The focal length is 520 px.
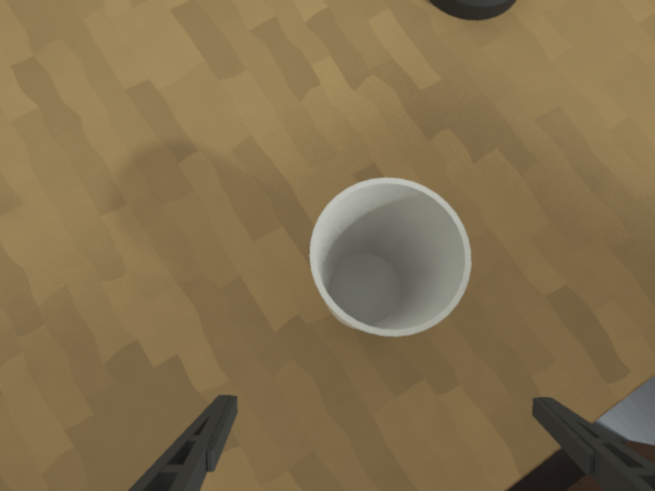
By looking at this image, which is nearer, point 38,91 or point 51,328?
point 51,328

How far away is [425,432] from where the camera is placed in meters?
0.346

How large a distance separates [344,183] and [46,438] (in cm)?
26.0

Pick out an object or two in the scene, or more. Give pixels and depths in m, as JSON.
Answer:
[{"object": "cup", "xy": [390, 257], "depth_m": 0.357}]

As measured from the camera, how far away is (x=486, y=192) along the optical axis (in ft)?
1.274

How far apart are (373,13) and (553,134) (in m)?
0.171

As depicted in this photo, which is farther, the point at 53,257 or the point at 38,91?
the point at 38,91

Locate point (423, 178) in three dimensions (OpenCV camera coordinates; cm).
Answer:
(7.1, -5.0, 38.9)

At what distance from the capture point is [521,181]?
15.43 inches

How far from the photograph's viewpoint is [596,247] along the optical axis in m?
0.383

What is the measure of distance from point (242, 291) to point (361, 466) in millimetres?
140

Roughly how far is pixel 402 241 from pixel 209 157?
0.158 m

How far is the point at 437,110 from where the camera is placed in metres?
0.402

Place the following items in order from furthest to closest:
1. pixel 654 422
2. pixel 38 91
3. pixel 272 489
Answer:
pixel 654 422
pixel 38 91
pixel 272 489

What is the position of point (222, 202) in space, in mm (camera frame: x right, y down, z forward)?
(-75, -31, 376)

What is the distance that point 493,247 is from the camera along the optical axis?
1.243ft

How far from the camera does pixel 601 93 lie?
413 mm

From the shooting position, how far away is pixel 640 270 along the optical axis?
380 mm
